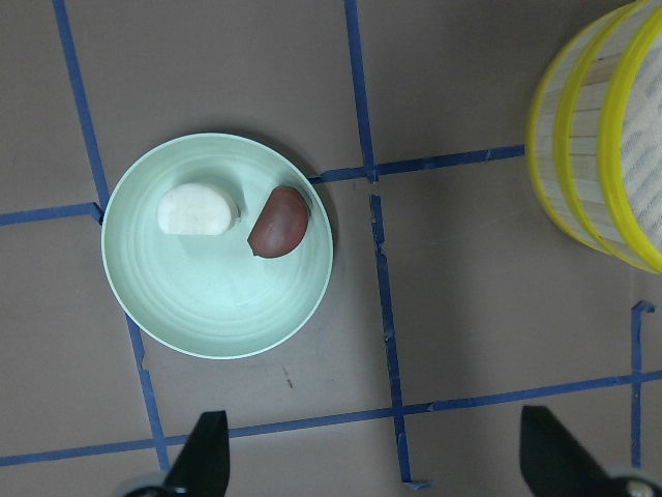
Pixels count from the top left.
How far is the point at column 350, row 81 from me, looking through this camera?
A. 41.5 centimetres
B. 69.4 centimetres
A

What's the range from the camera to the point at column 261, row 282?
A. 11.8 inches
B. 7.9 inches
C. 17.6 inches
C

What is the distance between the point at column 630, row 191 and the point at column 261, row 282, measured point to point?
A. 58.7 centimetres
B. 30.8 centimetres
B

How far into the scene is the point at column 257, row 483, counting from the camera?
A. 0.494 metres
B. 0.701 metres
A

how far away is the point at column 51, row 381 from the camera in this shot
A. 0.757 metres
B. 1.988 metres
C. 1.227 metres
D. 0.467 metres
D

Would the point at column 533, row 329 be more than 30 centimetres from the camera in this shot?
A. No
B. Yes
B

